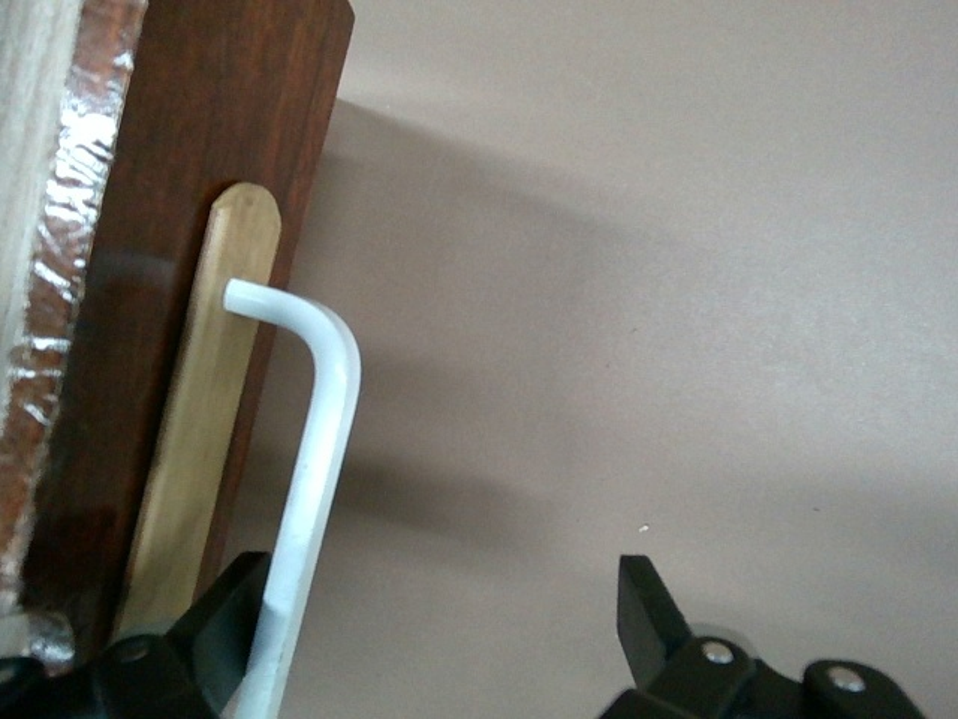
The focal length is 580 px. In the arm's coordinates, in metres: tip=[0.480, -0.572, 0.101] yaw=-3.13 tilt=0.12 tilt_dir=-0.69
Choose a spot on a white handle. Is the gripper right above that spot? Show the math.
White handle: pixel (310, 321)
Where the gripper would land: (483, 494)
Error right in the image ≈ -0.021 m
Error up in the image ≈ 0.073 m
Image right, in the arm's axes = (cos(yaw), sin(yaw)) = (cos(-3.13), sin(-3.13)) = (-1.000, -0.012)
Image up, in the arm's axes = (-sin(yaw), cos(yaw)) = (0.012, -1.000)
Move = error right · image right + error up · image up = -0.021 · (-1.000, -0.012) + 0.073 · (0.012, -1.000) = (0.022, -0.073) m
Target = tip + move = (0.480, -0.572) + (0.022, -0.073) = (0.502, -0.645) m
Length of the move = √(0.022² + (-0.073)²) = 0.076 m
Lined up (within 0.02 m)? 0.076 ≥ 0.02, so no
